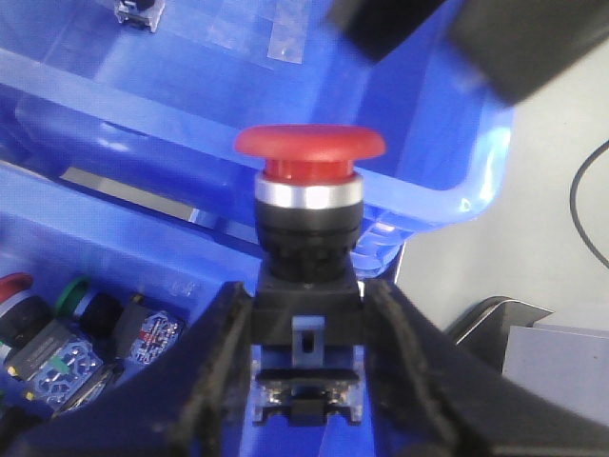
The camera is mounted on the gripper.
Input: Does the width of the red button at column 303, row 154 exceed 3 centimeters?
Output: No.
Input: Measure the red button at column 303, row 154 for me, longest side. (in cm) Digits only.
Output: 3.2
